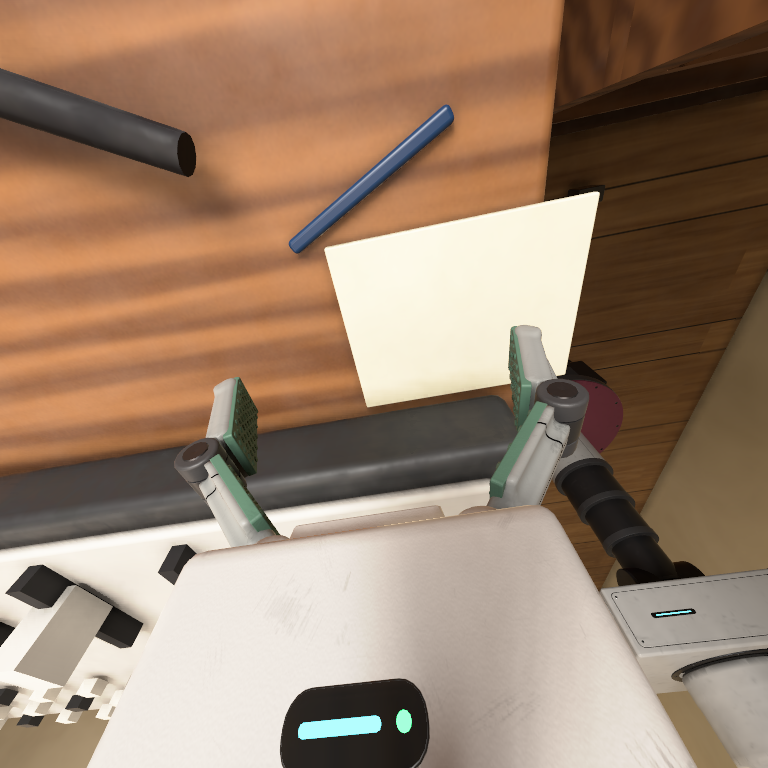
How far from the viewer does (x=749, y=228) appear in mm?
944

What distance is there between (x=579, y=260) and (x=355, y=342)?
0.688 feet

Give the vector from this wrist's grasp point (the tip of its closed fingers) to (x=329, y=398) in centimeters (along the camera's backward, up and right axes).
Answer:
(-17.9, -2.3, -5.7)

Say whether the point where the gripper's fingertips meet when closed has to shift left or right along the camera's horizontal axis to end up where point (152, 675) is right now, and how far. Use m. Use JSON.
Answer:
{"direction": "left", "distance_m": 0.032}

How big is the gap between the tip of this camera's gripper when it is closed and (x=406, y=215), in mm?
154

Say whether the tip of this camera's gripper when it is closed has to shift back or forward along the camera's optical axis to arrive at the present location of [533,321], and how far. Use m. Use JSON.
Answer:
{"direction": "forward", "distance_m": 0.128}

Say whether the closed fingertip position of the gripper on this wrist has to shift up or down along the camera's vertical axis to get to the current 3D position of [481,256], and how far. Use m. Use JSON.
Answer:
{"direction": "up", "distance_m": 0.101}

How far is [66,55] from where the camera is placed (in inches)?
7.24

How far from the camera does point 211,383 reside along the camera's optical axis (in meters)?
0.32

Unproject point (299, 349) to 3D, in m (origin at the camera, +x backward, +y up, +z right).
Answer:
(-0.302, 0.035, -0.086)

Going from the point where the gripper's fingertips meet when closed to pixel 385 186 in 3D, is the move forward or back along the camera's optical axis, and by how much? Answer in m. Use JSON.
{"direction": "forward", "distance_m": 0.070}

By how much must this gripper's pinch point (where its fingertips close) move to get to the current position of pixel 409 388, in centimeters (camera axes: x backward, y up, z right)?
(-16.6, -1.2, 3.2)

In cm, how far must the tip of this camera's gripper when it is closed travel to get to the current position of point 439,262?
14.4

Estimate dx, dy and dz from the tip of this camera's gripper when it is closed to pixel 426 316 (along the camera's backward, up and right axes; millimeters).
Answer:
(-121, 57, 44)

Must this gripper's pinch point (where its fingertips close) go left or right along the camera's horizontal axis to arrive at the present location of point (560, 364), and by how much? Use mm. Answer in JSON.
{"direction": "right", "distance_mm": 191}

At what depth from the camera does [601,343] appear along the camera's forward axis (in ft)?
3.79

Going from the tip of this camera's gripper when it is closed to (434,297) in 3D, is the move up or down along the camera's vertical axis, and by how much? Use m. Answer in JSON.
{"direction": "up", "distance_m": 0.071}

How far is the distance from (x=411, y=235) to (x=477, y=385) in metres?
0.17

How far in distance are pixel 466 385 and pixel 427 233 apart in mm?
159

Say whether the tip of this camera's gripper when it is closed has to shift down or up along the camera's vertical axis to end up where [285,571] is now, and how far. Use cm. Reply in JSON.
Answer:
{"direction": "down", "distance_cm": 4.2}
